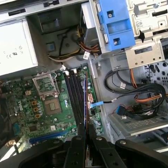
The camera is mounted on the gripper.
Query: Out of the point at [1, 49] and the point at [143, 114], which is closer in?
Result: The point at [1, 49].
Query: depth of the point at [82, 52] relative to the point at [140, 151], how much more
In cm, please.
Result: 27.0 centimeters.
Query: distance from camera to the point at [17, 105] (cm)?
Result: 36.4 centimeters.
Query: Depth to the point at [162, 19], please. In cm, please.
Result: 23.0 centimeters.
Query: What distance separates the point at [162, 19] from the point at [141, 20] (cm)?
Result: 3.5 centimeters.
Query: Along the viewing direction, how far away is the point at [141, 20] (cm)?
Result: 22.8 centimeters.
